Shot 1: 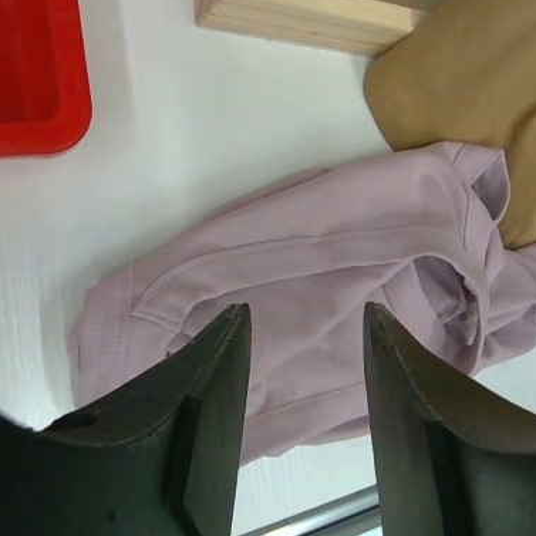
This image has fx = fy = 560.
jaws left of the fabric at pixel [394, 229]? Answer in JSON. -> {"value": true}
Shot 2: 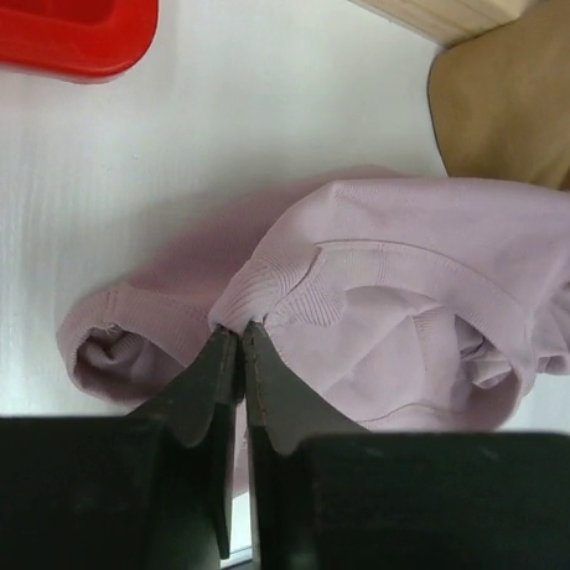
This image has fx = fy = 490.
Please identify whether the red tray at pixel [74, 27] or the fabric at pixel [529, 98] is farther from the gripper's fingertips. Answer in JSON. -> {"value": "fabric"}
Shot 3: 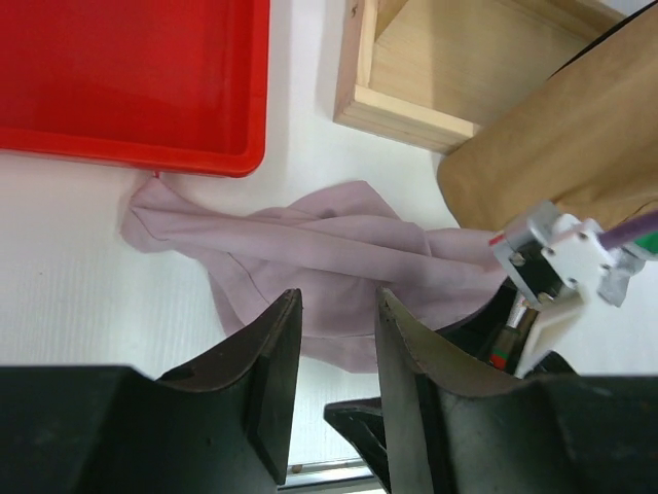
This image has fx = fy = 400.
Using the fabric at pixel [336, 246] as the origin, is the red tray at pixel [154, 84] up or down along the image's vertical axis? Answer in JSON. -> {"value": "up"}
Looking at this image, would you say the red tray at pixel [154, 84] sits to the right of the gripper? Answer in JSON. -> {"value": false}
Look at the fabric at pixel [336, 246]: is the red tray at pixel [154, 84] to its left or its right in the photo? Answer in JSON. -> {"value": "left"}
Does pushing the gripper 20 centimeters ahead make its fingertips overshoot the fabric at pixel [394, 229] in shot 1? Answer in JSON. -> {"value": true}
